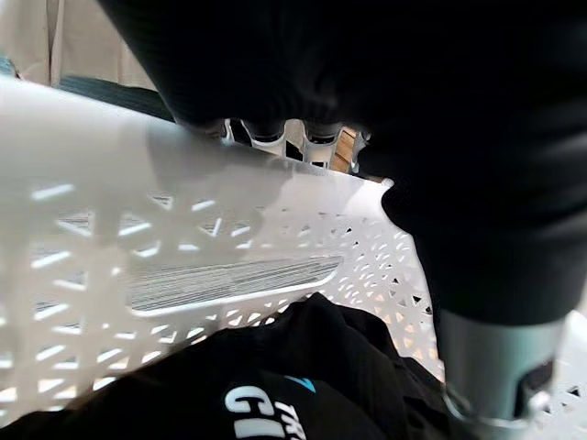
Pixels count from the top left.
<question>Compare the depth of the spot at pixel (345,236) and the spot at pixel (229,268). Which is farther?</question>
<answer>The spot at pixel (345,236), I'd say.</answer>
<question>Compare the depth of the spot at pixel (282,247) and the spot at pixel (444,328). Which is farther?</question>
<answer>The spot at pixel (282,247), I'd say.</answer>
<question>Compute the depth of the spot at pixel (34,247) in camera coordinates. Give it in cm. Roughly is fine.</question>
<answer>Around 7 cm.</answer>
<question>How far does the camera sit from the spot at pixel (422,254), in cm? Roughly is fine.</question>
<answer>I'd say 7 cm.</answer>
